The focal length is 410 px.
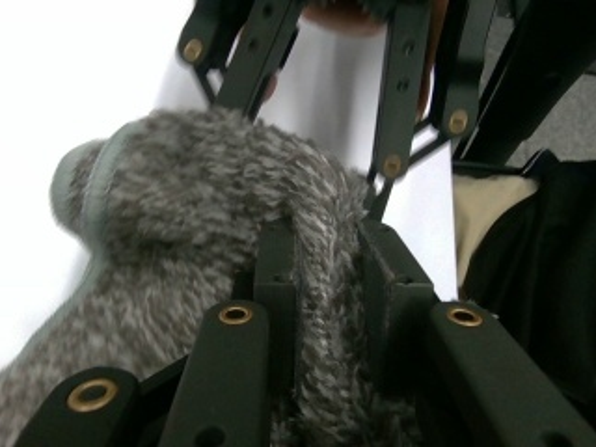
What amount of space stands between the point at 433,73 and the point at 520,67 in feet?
1.017

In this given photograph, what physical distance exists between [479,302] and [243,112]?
239mm

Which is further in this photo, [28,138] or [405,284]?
[28,138]

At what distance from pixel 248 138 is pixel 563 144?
3.985 feet

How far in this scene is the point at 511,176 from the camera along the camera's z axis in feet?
1.170

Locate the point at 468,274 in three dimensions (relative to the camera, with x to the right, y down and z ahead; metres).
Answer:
(0.129, 0.039, 0.309)

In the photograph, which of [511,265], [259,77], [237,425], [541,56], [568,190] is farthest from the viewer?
[541,56]

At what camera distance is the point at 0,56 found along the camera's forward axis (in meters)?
0.207

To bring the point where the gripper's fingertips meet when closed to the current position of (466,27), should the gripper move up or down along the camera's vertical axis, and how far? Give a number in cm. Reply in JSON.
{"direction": "up", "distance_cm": 6.3}

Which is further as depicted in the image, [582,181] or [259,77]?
[582,181]

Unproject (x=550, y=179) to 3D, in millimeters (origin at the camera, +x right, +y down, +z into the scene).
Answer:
(216, -37, 348)

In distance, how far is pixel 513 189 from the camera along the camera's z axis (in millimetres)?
346

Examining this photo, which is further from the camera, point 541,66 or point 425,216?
point 541,66

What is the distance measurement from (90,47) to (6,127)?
61 mm

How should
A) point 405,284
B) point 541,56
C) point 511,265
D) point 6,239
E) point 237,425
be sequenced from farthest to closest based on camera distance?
1. point 541,56
2. point 511,265
3. point 6,239
4. point 405,284
5. point 237,425

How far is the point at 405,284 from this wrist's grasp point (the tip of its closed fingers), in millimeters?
39

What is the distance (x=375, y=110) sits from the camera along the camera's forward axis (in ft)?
0.729

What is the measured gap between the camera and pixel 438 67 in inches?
5.02

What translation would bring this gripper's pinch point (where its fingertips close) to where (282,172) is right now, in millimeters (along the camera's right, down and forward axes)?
(-10, -19, -26)

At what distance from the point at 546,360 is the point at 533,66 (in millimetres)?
267

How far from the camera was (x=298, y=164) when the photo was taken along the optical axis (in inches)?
3.45

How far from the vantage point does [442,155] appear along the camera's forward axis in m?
0.218

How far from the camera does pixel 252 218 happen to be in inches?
3.46

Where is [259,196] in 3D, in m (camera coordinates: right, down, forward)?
(-0.008, -0.006, 0.087)

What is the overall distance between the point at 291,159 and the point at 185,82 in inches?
6.01

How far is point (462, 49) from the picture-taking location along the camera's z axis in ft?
0.376

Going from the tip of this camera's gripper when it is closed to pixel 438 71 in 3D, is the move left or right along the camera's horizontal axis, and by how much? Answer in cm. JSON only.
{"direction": "right", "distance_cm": 3.7}
